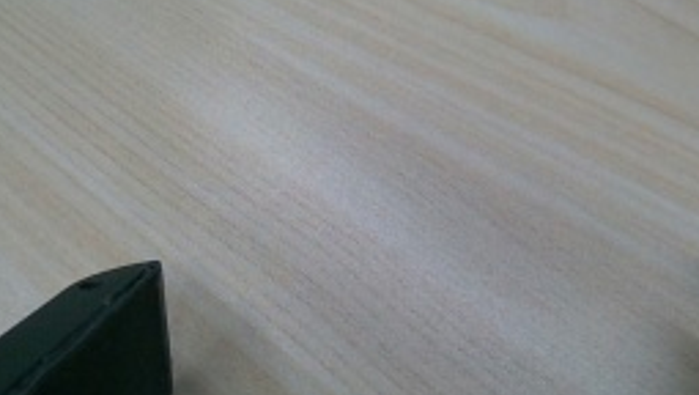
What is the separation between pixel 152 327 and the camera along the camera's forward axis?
77mm

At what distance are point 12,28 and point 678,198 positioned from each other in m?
0.15

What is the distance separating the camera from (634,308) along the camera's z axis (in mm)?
101

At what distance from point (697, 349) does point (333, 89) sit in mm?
87

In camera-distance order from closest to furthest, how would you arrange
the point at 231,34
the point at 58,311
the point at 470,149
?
the point at 58,311 < the point at 470,149 < the point at 231,34

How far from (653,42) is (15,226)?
5.51 inches

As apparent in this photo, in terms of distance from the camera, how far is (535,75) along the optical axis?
0.426 feet

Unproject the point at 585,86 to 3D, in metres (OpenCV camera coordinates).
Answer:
(0.051, -0.024, 0.128)

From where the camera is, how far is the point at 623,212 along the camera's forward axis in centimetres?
11.1

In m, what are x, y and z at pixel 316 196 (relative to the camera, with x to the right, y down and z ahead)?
(-0.006, 0.000, 0.117)

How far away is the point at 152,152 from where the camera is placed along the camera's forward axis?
0.12 meters

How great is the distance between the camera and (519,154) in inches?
4.70

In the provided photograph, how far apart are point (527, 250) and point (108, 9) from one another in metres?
0.11

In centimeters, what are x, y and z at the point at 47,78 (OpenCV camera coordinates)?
(-6.6, -2.6, 13.8)

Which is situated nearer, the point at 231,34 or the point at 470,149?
the point at 470,149

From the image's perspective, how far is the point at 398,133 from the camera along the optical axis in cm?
12.4

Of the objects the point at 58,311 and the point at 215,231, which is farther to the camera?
the point at 215,231

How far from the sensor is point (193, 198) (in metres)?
0.12

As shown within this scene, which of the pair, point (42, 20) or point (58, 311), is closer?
point (58, 311)

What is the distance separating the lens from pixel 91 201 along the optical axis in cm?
12.0

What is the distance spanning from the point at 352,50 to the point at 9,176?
0.248 ft

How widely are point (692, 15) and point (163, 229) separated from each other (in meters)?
0.13

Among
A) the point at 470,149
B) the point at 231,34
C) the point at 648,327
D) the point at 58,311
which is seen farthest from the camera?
the point at 231,34
